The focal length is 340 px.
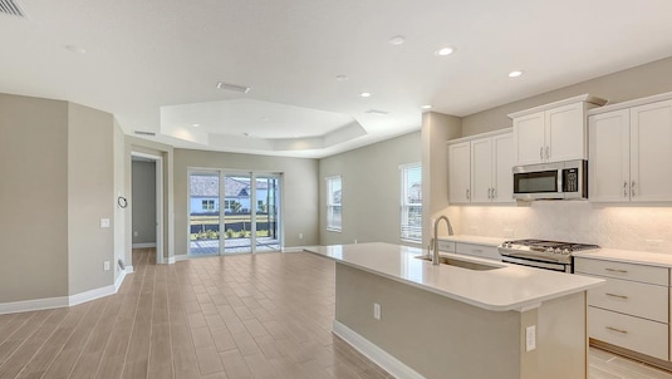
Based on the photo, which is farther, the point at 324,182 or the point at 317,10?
the point at 324,182

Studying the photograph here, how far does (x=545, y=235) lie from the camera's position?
4122mm

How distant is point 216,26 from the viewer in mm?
2591

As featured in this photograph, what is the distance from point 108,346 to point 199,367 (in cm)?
109

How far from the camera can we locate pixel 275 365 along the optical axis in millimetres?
2782

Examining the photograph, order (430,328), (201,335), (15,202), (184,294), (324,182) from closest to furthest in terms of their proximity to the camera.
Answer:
(430,328)
(201,335)
(15,202)
(184,294)
(324,182)

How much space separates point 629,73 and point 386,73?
243 cm

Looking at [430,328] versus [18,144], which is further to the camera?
[18,144]

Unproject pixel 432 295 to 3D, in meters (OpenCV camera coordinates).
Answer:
(0.67, 0.73, 2.32)

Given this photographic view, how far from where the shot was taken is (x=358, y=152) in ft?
26.3

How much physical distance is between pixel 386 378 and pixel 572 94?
365 cm

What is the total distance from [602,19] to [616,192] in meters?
1.67

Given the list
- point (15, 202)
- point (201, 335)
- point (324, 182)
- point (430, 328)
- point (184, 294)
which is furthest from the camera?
point (324, 182)

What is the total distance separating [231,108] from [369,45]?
3.41 meters

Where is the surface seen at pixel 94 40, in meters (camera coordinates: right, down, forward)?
(-1.94, -1.19, 2.78)

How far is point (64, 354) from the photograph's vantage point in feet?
9.89

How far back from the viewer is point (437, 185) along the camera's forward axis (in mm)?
4993

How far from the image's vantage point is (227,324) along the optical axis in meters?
3.75

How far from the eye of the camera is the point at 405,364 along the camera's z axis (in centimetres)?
251

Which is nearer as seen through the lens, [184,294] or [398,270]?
[398,270]

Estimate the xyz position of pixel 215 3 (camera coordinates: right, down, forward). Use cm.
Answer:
(-80, -123, 229)

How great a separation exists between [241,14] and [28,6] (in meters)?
1.39
